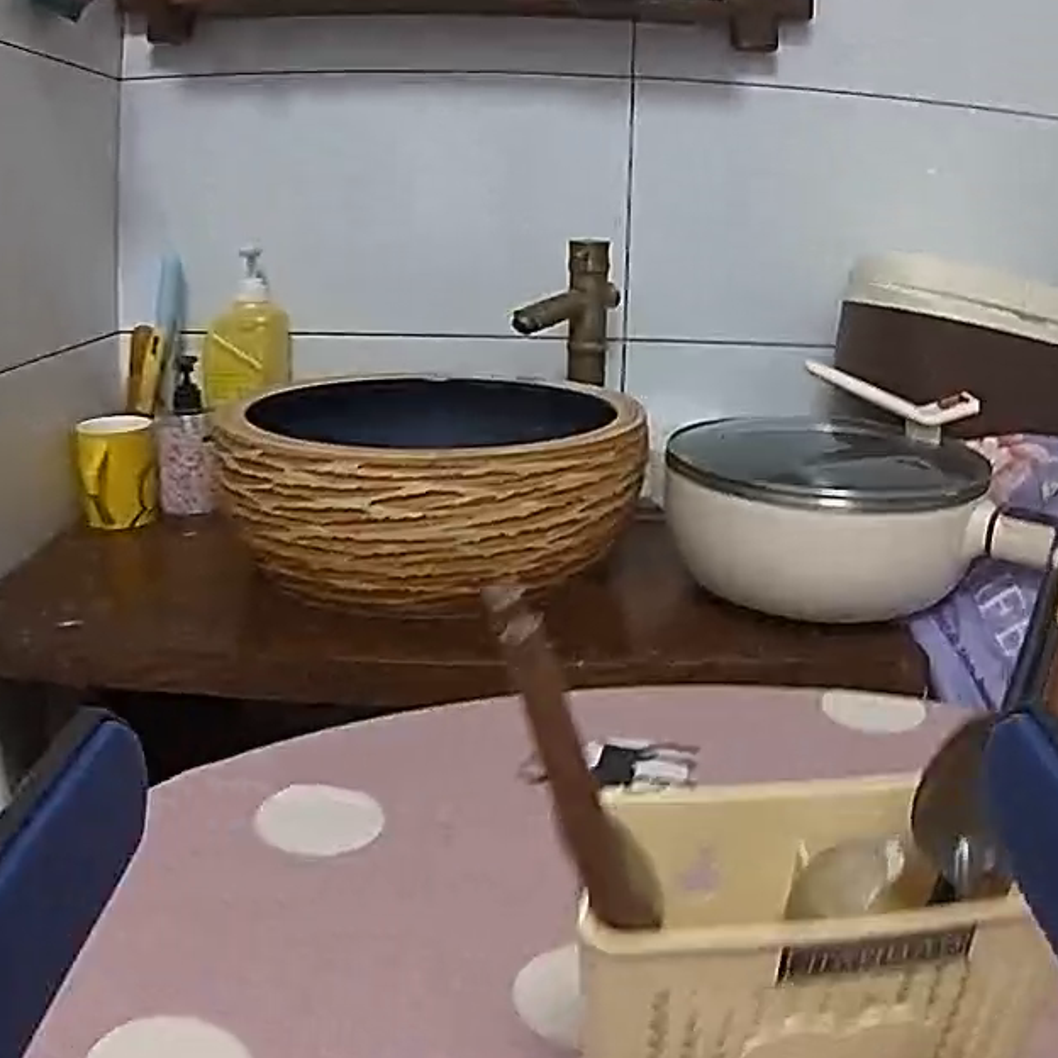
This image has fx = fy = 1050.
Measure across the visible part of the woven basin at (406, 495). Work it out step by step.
Physical size ≈ 33.6 cm
Opposite edges: (222, 494), (636, 494)
Apparent size = 636 − 222 = 414 px
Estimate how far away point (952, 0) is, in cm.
112.6
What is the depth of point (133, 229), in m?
1.125
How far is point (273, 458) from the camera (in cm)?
77.2
